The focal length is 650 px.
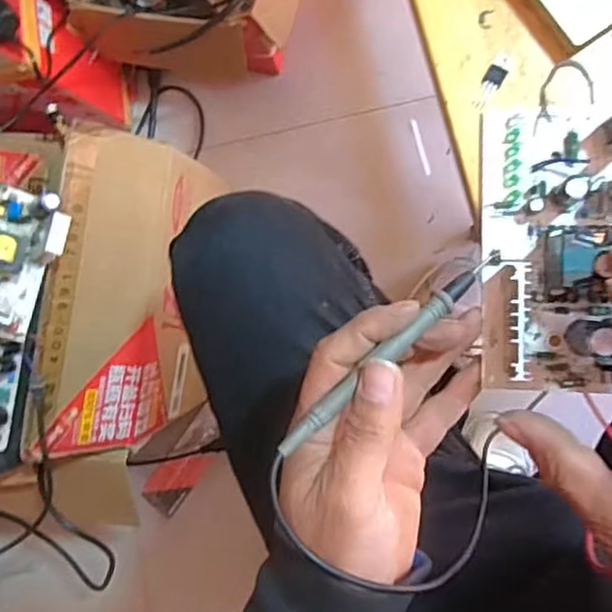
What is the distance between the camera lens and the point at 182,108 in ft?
3.023

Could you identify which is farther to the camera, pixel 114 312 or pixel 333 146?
pixel 333 146

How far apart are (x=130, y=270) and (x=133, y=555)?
0.521 m

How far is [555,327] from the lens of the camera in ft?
1.107

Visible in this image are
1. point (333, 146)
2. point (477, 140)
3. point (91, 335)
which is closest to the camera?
point (477, 140)

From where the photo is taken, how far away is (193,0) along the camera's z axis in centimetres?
83.9

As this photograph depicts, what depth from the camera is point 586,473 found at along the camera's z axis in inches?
10.74

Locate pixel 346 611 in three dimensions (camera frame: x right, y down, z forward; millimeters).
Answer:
(17, 131, 290)

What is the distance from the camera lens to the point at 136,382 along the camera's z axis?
0.654 metres

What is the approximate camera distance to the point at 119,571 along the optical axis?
0.958 metres

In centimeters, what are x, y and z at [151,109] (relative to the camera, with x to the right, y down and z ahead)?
(-22.9, -29.1, 93.2)

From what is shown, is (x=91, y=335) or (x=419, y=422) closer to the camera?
(x=419, y=422)

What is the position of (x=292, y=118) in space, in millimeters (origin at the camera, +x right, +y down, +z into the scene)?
(-20, -263, 886)

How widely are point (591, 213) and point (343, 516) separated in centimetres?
19.4

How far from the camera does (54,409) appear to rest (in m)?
0.589

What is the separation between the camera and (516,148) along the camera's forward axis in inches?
13.18

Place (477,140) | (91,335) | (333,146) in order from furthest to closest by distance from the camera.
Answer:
1. (333,146)
2. (91,335)
3. (477,140)

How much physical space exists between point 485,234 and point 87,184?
0.377 m

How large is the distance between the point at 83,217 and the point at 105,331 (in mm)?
112

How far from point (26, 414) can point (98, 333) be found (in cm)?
9.4

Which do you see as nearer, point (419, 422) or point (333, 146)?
point (419, 422)

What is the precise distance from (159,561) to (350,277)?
0.674 m

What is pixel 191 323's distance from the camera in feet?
1.456
